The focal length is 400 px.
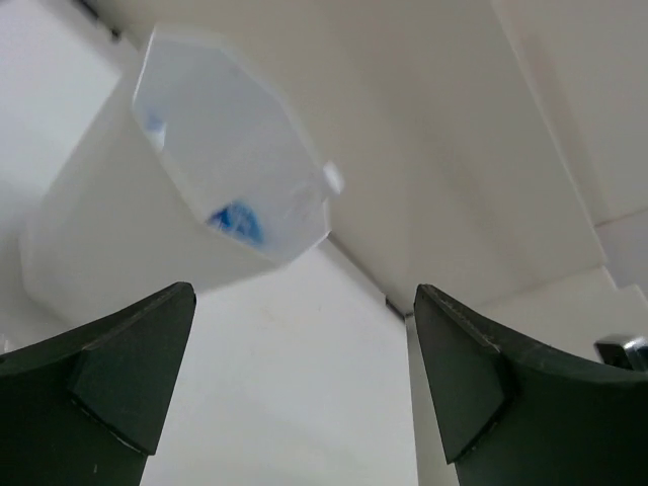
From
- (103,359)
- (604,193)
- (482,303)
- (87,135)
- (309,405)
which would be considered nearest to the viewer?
(103,359)

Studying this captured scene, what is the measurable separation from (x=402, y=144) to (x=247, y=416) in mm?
569

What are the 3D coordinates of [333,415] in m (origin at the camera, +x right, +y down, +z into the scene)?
(0.032, 0.314, 0.736)

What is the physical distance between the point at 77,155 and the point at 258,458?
464 millimetres

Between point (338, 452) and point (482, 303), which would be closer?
point (338, 452)

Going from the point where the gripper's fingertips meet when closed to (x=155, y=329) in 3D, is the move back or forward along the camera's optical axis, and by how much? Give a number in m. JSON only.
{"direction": "back", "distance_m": 0.033}

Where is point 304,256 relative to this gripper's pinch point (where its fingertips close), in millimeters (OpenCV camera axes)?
(-21, 5, 724)

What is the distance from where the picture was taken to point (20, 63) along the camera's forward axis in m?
0.52

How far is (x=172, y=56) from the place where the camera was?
33.7cm

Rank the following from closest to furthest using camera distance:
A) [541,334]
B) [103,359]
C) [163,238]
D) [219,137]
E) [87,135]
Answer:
[103,359]
[163,238]
[87,135]
[219,137]
[541,334]

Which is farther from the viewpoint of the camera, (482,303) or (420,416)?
(482,303)

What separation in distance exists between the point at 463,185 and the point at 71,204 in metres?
0.74

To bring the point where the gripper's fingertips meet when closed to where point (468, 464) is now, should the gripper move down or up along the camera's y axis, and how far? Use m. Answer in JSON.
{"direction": "down", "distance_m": 0.036}

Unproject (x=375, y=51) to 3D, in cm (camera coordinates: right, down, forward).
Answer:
(9.9, -33.0, 66.7)

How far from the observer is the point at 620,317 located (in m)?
0.88

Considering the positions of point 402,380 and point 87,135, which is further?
point 402,380

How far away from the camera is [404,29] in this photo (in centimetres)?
63.8

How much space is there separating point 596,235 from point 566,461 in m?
1.06

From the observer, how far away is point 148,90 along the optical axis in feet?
1.17

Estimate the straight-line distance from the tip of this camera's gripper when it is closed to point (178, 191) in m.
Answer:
0.14

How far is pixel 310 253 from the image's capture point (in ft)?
2.96

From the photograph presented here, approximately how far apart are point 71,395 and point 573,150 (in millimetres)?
948

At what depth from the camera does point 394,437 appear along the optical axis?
2.851 feet

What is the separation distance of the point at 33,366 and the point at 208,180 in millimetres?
388

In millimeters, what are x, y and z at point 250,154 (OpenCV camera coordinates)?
(-72, -102, 437)

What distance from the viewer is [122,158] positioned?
0.27m

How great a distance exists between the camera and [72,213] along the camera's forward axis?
0.32 m
